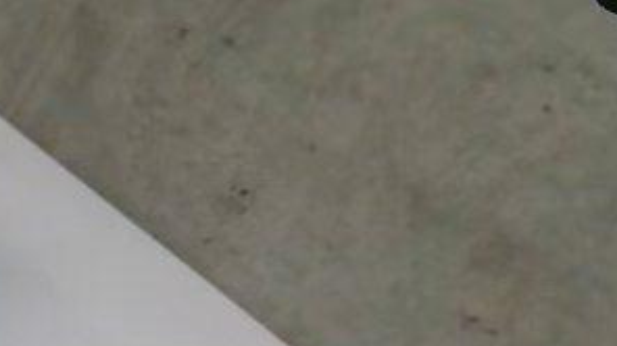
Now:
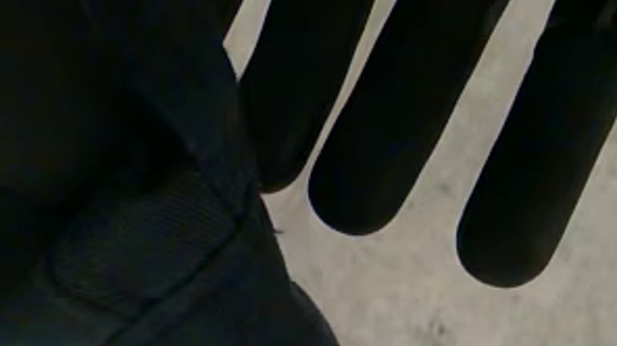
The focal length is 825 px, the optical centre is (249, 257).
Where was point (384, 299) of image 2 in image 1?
[181, 169]
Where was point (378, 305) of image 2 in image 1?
[175, 176]
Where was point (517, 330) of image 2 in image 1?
[318, 181]
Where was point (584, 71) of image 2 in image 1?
moved
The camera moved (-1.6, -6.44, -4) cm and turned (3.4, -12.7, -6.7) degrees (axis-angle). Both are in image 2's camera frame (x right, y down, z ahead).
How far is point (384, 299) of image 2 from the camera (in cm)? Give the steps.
Same point in image 1: (181, 169)
Lens distortion: small
Corrected for the turn = (181, 169) rotated by (-3.4, 12.7, 6.7) degrees = (372, 221)
Shift in y = 221 - 299 = -78 px
Pixels from centre = 221 - 257 = -36 px
Depth = (focal length * move down - pixels from centre * move ahead) / shift = (825 * (-6.44) - (-36) * (-4)) / (-78) = (-5313 - 144) / (-78) = -5457 / (-78) = 70.0 cm
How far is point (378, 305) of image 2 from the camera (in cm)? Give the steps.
Same point in image 1: (175, 176)
Lens distortion: small
Corrected for the turn = (175, 176) rotated by (-3.4, 12.7, 6.7) degrees = (365, 228)
Shift in y = 228 - 305 = -77 px
Pixels from centre = 228 - 257 = -29 px
Depth = (focal length * move down - pixels from centre * move ahead) / shift = (825 * (-6.44) - (-29) * (-4)) / (-77) = (-5313 - 116) / (-77) = -5429 / (-77) = 70.5 cm
